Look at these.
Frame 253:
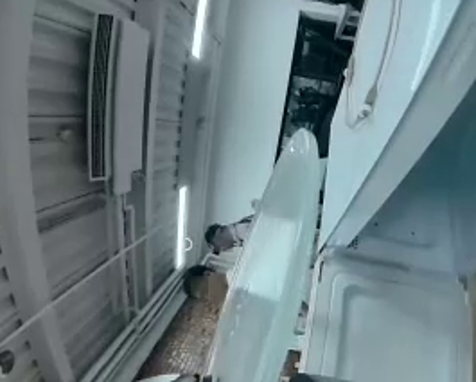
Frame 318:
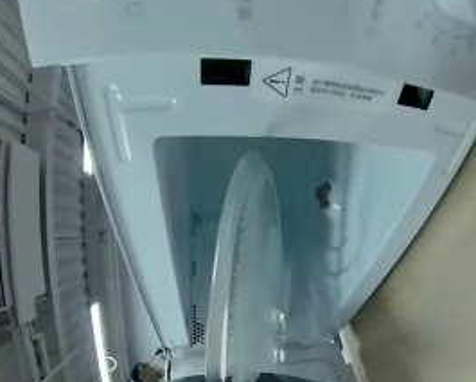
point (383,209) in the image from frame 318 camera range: 0.22 m
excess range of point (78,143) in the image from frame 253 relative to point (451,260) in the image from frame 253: 2.05 m
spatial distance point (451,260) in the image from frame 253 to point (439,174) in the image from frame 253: 0.17 m
